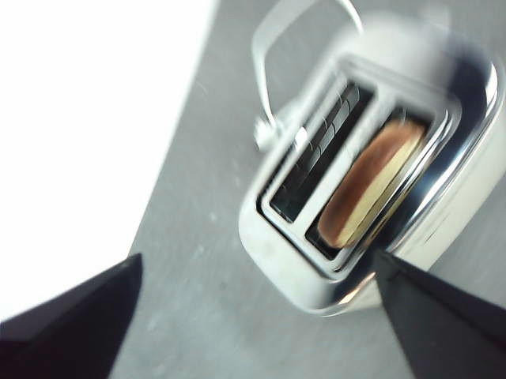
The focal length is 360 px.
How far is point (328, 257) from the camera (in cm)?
30.2
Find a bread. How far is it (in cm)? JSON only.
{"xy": [378, 163], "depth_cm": 25.6}
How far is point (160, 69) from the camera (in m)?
0.654
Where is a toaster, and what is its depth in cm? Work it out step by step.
Pixel: (403, 70)
Edge pixels: (267, 276), (477, 46)
Apparent size = √((477 - 267)² + (276 - 46)²) = 311 px
Physical size ≈ 24.8 cm
Distance = focal length · physical size / apparent size = 360 · 24.8 / 311 = 28.7 cm
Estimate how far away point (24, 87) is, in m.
0.534
